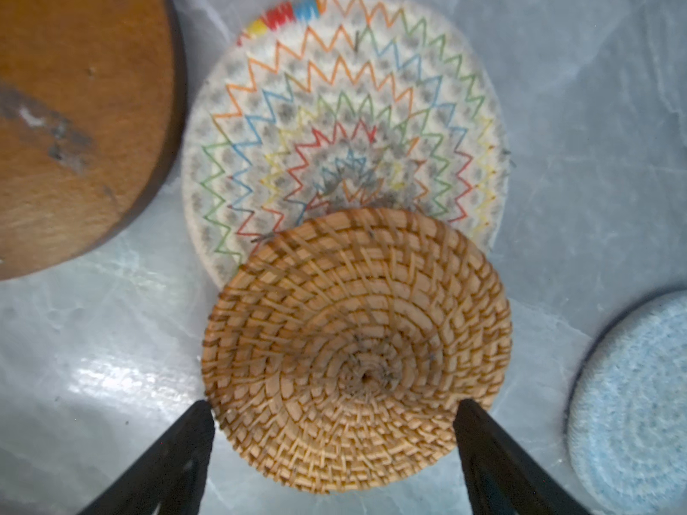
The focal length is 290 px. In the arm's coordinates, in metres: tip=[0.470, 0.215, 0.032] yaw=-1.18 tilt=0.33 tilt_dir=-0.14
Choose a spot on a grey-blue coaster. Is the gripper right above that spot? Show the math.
Grey-blue coaster: at (662, 387)
Going straight down, the gripper lands at: (333, 403)
Error right in the picture ≈ 0.158 m
Error up in the picture ≈ -0.019 m (measured parallel to the ground, though from here the point appears above the landing spot)
Picture right, in the arm's axes = (cos(yaw), sin(yaw)) = (cos(-1.18), sin(-1.18)) = (0.381, -0.925)
Picture up, in the arm's axes = (-sin(yaw), cos(yaw)) = (0.925, 0.381)
Move = error right * picture right + error up * picture up = 0.158 * (0.381, -0.925) + (-0.019) * (0.925, 0.381) = (0.043, -0.153) m
Goal = tip + move = (0.470, 0.215) + (0.043, -0.153) = (0.513, 0.062) m
Length of the move = sqrt(0.043^2 + (-0.153)^2) = 0.159 m
Lined up (within 0.02 m)? 0.159 >= 0.02, so no
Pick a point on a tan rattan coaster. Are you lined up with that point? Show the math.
Tan rattan coaster: at (359, 331)
Going straight down, the gripper lands at: (333, 403)
Error right in the picture ≈ 0.009 m
Error up in the picture ≈ 0.024 m
Picture right, in the arm's axes = (cos(yaw), sin(yaw)) = (cos(-1.18), sin(-1.18)) = (0.381, -0.925)
Picture up, in the arm's axes = (-sin(yaw), cos(yaw)) = (0.925, 0.381)
Move = error right * picture right + error up * picture up = 0.009 * (0.381, -0.925) + 0.024 * (0.925, 0.381) = (0.026, 0.001) m
Goal = tip + move = (0.470, 0.215) + (0.026, 0.001) = (0.496, 0.216) m
Length of the move = sqrt(0.026^2 + 0.001^2) = 0.026 m
Lined up (within 0.02 m)? 0.026 >= 0.02, so no
